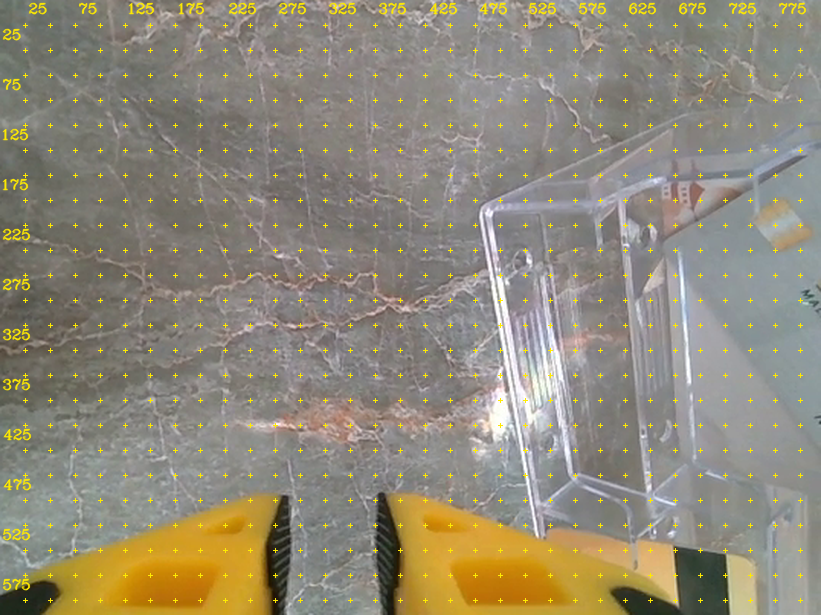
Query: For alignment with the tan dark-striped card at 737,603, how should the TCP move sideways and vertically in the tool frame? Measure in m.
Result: 0.113 meters to the right and 0.076 meters down
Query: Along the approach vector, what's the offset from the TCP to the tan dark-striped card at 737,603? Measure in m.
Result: 0.044 meters
